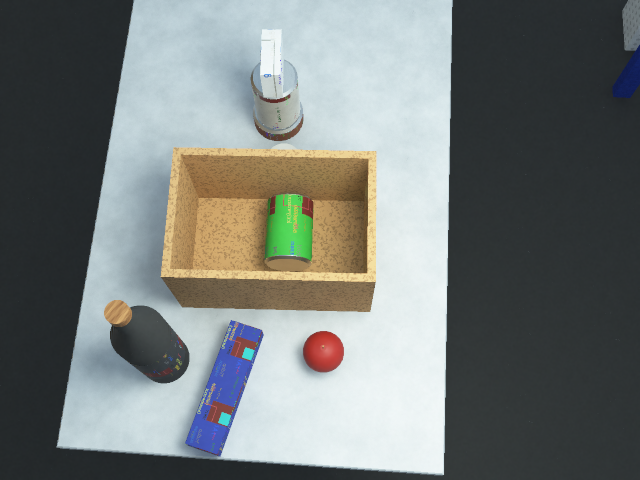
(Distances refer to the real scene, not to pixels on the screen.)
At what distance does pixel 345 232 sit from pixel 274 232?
13.2 centimetres

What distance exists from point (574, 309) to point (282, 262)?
1091 mm

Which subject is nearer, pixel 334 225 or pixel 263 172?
pixel 263 172

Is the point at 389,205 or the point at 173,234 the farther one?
the point at 389,205

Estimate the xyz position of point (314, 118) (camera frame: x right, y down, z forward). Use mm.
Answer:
(-10, -210, 1387)

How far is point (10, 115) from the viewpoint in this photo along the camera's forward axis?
7.445ft

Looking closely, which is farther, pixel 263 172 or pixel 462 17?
pixel 462 17

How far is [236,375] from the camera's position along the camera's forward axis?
1.204m

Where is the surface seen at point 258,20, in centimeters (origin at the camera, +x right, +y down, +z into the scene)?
(-11.2, -39.8, 145.5)

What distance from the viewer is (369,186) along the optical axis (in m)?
1.159

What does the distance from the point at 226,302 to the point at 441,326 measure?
339 millimetres

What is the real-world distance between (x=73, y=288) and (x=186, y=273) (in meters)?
1.083

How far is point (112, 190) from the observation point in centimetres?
134.8

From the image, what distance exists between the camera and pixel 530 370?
6.593 feet

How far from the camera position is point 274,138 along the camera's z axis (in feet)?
4.462

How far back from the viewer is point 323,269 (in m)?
1.293

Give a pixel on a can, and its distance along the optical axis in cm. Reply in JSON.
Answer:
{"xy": [289, 232], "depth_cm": 123.7}

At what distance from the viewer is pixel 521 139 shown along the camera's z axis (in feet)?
7.286
